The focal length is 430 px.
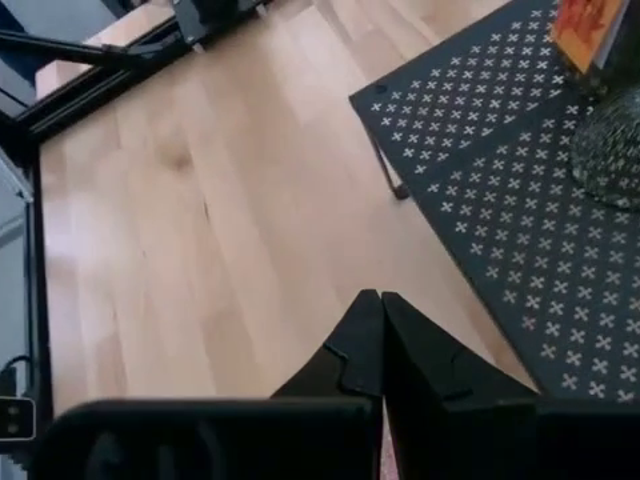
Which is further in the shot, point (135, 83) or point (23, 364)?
point (135, 83)

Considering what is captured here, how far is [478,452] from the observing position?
0.157ft

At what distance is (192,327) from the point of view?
17.69 inches

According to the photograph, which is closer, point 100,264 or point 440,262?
point 440,262

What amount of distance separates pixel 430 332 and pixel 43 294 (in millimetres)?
594

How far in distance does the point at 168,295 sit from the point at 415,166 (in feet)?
1.05

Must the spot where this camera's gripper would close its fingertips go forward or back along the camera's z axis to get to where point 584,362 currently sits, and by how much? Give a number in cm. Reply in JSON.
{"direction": "forward", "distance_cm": 9.0}

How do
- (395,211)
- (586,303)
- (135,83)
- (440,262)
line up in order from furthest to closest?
(135,83) > (395,211) > (440,262) > (586,303)

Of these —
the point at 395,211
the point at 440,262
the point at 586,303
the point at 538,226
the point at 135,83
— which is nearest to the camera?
the point at 586,303

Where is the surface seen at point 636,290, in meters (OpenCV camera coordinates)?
(0.156, 0.025, 0.203)

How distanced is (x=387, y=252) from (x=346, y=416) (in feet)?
1.24

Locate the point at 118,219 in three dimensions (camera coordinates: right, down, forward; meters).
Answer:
(-0.253, -0.026, 0.555)

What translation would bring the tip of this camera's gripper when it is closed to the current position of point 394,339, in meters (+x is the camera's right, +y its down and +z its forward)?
(-0.002, 0.001, -0.026)

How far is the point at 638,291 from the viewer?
7.99 inches

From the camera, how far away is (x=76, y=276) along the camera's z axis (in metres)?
0.54

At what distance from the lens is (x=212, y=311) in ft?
1.47

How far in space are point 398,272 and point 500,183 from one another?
161 mm

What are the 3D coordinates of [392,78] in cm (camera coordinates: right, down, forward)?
(5.3, -11.8, 31.2)

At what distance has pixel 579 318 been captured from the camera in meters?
0.21

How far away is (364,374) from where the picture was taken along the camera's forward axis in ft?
0.21

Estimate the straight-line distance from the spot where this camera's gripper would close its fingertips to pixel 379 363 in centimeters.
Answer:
4.0

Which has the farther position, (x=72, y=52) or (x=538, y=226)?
(x=72, y=52)

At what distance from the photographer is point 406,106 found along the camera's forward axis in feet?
0.98

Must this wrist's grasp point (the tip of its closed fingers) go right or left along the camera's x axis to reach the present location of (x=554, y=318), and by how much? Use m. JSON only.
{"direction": "right", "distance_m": 0.102}

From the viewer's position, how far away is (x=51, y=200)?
0.62 meters

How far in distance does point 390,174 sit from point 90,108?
1.625ft

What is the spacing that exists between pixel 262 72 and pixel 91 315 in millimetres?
365
